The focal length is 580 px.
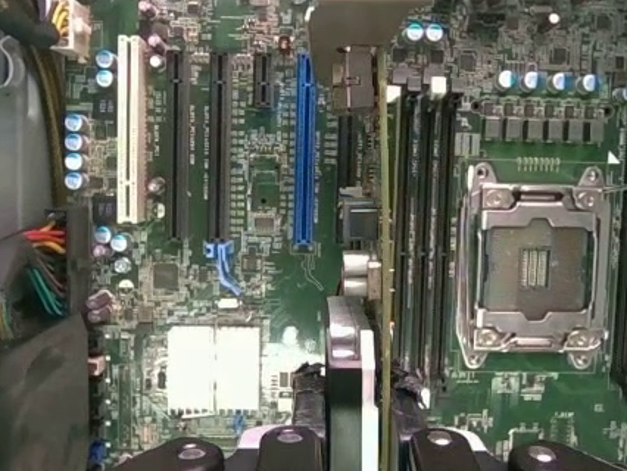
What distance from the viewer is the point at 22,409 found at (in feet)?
0.69

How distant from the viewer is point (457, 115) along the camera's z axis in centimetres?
28.2

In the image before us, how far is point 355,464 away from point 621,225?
22.0 cm

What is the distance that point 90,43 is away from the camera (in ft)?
0.90

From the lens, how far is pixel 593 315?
29.2cm

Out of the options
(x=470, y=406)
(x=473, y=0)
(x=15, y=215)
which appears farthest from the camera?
(x=470, y=406)

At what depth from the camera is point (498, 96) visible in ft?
0.92

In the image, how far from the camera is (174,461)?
9.7 centimetres

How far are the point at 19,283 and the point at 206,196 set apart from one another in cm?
9.2

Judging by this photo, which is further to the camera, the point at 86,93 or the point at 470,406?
the point at 470,406

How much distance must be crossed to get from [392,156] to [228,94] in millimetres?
84

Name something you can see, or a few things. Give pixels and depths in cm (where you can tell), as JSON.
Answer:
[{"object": "motherboard", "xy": [489, 405], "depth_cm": 29.9}, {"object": "gpu", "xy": [358, 326]}]

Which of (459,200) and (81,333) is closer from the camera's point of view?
(81,333)

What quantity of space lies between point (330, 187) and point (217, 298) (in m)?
0.08

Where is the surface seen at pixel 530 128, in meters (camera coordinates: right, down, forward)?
(0.106, -0.052, 0.279)

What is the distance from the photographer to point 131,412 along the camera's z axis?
0.30m

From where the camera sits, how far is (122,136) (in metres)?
0.27

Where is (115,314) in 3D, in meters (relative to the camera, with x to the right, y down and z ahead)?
(-0.098, 0.039, 0.290)
